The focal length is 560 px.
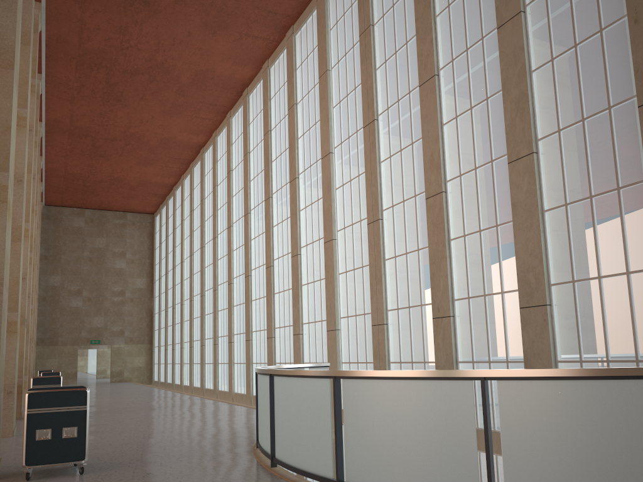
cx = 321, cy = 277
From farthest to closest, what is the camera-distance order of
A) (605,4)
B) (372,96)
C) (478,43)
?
(372,96) > (478,43) > (605,4)

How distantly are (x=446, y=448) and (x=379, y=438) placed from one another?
3.34ft

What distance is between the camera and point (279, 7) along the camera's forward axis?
971 inches

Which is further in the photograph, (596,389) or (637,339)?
(637,339)

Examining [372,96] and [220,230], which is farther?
[220,230]

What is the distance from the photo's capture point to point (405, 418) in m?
7.06

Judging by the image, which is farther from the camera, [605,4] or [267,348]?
[267,348]

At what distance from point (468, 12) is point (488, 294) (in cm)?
774

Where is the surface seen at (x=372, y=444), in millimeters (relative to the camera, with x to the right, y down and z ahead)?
(684, 2236, 7426)

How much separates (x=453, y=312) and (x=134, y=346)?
47.1 meters

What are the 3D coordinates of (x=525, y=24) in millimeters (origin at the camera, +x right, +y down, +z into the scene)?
(4854, -6003, 13197)

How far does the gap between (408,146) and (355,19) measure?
6750 mm

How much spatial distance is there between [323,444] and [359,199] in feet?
42.4

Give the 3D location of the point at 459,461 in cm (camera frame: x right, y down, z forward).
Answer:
(161, 216, 651)

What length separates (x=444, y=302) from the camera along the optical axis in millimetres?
15345

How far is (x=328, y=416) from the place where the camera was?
8.21 meters

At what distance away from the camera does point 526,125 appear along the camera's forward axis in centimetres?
1292

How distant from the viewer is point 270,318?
27158mm

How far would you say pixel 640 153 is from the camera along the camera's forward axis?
10559mm

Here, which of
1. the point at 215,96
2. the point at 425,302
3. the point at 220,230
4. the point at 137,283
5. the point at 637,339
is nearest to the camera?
the point at 637,339

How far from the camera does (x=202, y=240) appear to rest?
1565 inches

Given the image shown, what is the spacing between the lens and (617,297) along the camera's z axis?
10.9 meters

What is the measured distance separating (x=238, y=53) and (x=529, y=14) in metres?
18.4
